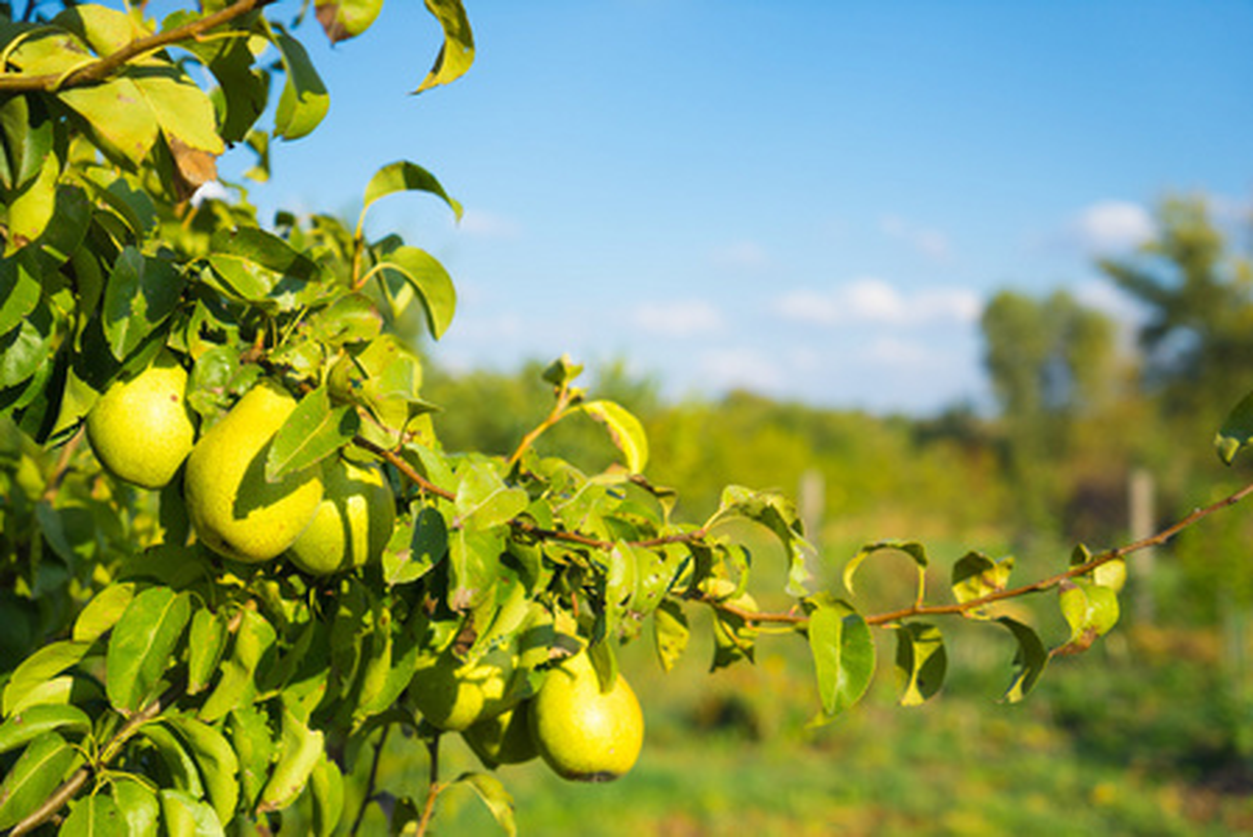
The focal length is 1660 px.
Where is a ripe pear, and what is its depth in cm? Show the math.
Position in the image: (244, 481)
Edges: (246, 562), (252, 389)
Apparent span = √((252 - 246)² + (562 - 389)²) = 173 px
Actual span ≈ 8.8 cm
Depth = focal length · actual span / apparent span = 1660 · 8.8 / 173 = 84.4 cm
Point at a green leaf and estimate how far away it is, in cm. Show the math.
Position in the image: (838, 654)
Edges: (833, 601), (844, 710)
Apparent span = √((844 - 833)² + (710 - 601)²) = 110 px
Actual span ≈ 6.0 cm
Depth = focal length · actual span / apparent span = 1660 · 6.0 / 110 = 90.5 cm
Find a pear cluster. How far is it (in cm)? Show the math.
Position in the image: (235, 475)
Edges: (99, 400), (383, 548)
Apparent span = √((383 - 99)² + (548 - 400)²) = 320 px
Actual span ≈ 16.7 cm
Depth = focal length · actual span / apparent span = 1660 · 16.7 / 320 = 86.6 cm
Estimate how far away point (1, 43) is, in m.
0.802
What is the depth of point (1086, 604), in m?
0.928
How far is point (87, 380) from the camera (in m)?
0.892
